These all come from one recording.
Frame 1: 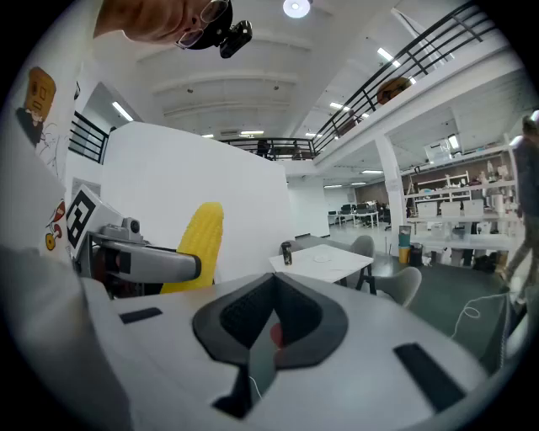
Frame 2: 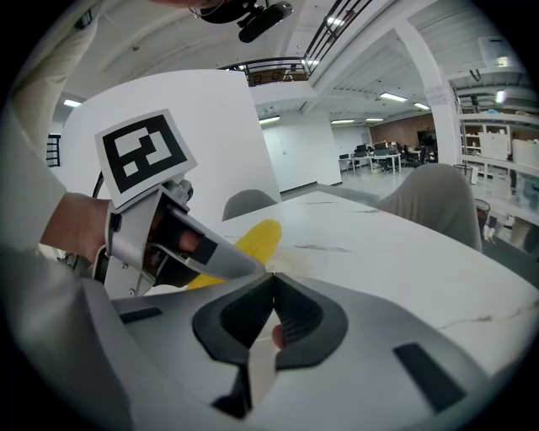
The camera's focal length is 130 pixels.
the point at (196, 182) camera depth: 1.03 m
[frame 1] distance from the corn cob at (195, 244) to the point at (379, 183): 7.85 m
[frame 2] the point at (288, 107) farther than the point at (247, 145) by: 2.03 m
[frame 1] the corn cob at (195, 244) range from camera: 0.12 m
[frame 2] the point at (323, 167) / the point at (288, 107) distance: 2.22 m
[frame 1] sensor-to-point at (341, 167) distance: 4.34 m
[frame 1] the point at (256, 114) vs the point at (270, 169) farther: the point at (256, 114)
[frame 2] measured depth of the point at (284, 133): 3.64 m
